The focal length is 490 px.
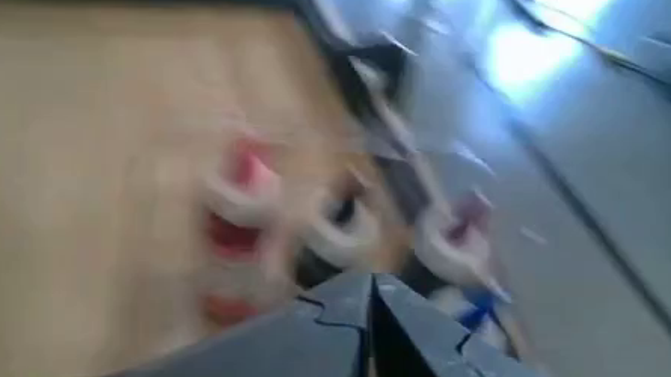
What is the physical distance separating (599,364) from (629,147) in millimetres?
1156

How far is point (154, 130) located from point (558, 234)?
5.094 feet

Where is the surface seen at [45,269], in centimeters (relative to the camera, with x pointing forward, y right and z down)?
(25.2, -15.3, 4.3)

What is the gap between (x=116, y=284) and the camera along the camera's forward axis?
256 mm

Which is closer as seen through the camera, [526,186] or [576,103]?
[526,186]

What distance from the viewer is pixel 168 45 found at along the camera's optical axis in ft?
1.324

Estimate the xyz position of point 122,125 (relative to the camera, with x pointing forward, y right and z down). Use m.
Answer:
(0.333, -0.146, -0.043)

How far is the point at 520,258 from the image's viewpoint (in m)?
1.494

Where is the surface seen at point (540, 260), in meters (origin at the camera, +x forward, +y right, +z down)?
(1.512, 0.636, 0.223)

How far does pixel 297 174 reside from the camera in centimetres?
34.5

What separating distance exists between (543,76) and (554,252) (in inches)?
42.46

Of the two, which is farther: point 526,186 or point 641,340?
point 526,186

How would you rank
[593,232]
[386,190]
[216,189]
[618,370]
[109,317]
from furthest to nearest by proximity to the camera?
[593,232], [618,370], [386,190], [109,317], [216,189]

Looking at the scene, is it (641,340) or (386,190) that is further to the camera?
(641,340)

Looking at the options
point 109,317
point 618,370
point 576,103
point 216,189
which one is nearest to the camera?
point 216,189

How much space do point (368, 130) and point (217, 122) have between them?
0.118 meters

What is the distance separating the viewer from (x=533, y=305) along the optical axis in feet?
4.549

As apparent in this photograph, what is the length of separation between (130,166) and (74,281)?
86 mm

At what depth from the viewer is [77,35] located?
384 millimetres

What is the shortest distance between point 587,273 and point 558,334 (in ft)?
0.945

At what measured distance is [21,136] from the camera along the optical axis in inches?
12.00

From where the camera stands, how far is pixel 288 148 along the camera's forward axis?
360mm

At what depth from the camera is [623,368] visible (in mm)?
1322
